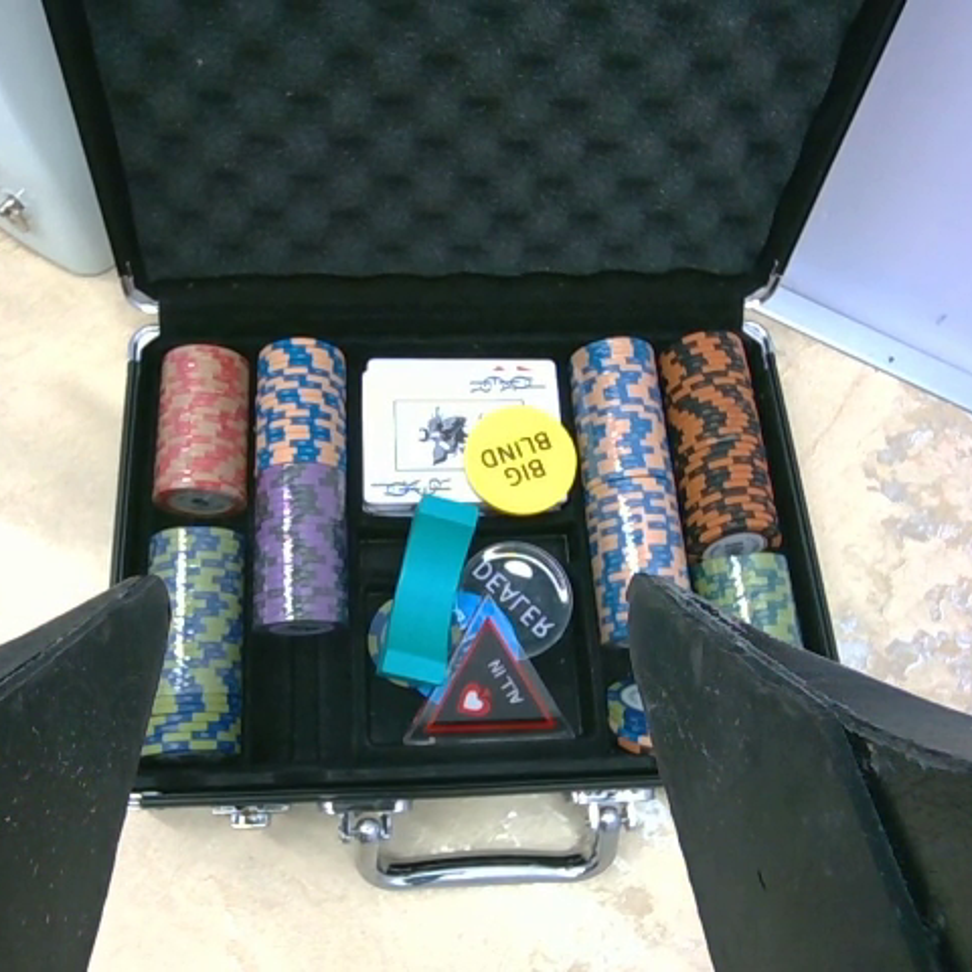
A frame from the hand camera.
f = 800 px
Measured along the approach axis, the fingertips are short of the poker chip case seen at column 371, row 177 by 233 millimeters.
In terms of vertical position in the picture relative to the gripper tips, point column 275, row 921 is further down.
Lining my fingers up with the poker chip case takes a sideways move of 12 millimeters to the left.
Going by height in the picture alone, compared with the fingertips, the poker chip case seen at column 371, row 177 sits higher.
